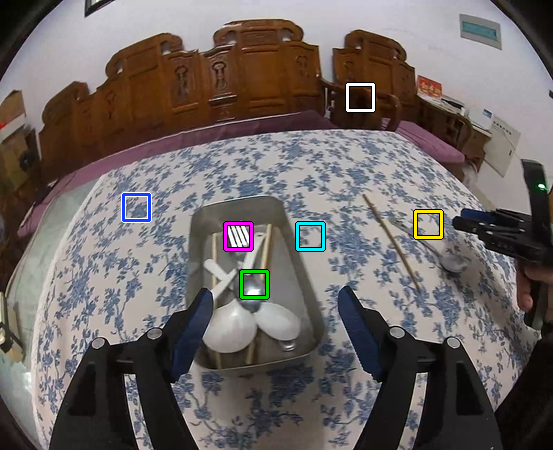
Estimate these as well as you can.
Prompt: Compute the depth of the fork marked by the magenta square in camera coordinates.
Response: Approx. 11.1 inches.

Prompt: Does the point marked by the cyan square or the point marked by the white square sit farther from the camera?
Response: The point marked by the white square.

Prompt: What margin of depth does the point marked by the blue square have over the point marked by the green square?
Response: Approx. 5.7 inches.

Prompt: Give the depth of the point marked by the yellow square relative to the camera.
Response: Approx. 12.5 inches.

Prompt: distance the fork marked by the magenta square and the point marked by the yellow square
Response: Approx. 13.1 inches.

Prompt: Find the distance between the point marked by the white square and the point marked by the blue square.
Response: Approx. 35.0 inches.

